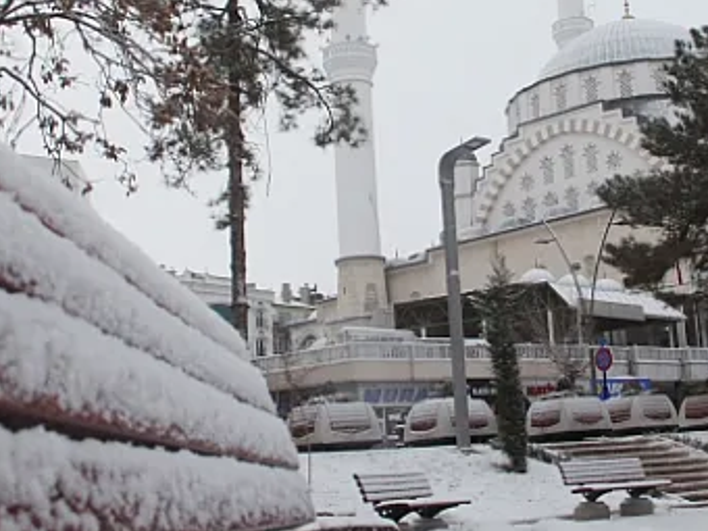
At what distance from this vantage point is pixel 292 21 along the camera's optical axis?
16971 millimetres

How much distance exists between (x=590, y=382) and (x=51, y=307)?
3014 centimetres

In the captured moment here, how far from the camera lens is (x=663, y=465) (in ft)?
64.5

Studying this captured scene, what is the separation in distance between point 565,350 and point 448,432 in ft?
33.9

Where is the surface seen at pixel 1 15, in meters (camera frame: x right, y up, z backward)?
(-2.27, 1.61, -7.26)

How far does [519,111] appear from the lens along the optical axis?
6441 centimetres

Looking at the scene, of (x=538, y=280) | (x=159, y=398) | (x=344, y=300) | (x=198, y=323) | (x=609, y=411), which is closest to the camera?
(x=159, y=398)

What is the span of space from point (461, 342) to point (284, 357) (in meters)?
12.8

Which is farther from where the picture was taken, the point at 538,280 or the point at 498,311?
the point at 538,280

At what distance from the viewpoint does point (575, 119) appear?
58190mm

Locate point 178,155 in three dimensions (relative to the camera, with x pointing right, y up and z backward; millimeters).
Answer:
(-1563, 988, -9987)

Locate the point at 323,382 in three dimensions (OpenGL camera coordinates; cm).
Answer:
(-75, -298, -2858)

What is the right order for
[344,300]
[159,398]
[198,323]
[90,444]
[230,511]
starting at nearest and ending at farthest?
1. [90,444]
2. [159,398]
3. [230,511]
4. [198,323]
5. [344,300]

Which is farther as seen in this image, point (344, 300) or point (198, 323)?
point (344, 300)

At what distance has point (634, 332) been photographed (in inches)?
1807

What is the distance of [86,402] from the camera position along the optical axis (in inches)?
45.2

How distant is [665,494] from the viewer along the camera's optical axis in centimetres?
1758

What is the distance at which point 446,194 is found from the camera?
61.9 feet

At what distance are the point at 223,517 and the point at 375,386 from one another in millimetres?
27336

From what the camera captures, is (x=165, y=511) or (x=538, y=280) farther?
(x=538, y=280)

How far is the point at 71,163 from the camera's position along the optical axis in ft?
31.4

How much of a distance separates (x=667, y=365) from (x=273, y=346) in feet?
124

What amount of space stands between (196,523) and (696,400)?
2504cm
